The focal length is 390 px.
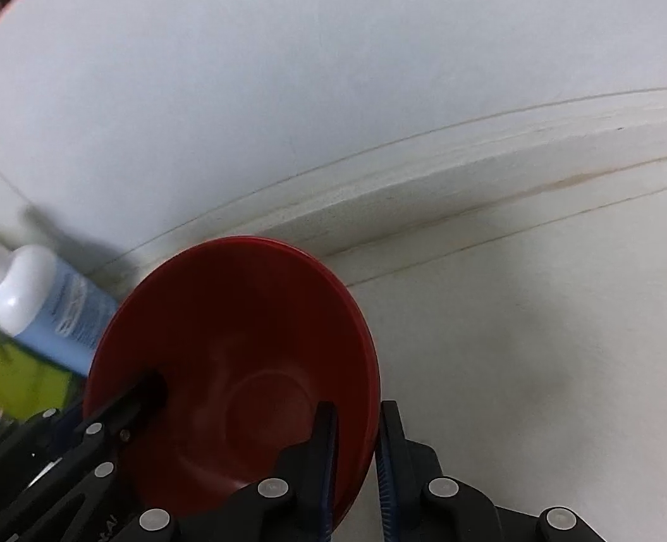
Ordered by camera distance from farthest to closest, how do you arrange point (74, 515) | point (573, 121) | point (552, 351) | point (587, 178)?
point (587, 178), point (573, 121), point (552, 351), point (74, 515)

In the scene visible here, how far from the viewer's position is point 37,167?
16.4 cm

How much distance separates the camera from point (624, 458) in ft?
0.405

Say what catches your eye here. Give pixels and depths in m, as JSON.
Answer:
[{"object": "red bowl", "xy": [236, 352], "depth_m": 0.142}, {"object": "white counter", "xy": [602, 378], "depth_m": 0.148}]

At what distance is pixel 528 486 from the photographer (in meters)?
0.135

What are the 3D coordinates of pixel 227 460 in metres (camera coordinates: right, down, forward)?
(-0.041, 0.071, 0.131)

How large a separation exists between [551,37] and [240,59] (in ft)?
0.504

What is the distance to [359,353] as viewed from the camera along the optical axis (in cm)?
10.4

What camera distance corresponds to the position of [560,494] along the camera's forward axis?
12.7 cm

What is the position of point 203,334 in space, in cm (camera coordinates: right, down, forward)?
(-4.8, 2.3, 13.9)

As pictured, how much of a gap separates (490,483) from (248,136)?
0.652 feet

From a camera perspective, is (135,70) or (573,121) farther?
(573,121)

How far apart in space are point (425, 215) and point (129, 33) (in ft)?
0.611

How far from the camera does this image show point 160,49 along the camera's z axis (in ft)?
0.456

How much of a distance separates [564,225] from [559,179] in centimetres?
3.4

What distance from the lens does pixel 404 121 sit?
0.627 feet

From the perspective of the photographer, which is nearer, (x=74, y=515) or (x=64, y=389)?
(x=74, y=515)

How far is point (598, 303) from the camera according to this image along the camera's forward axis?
0.553 feet
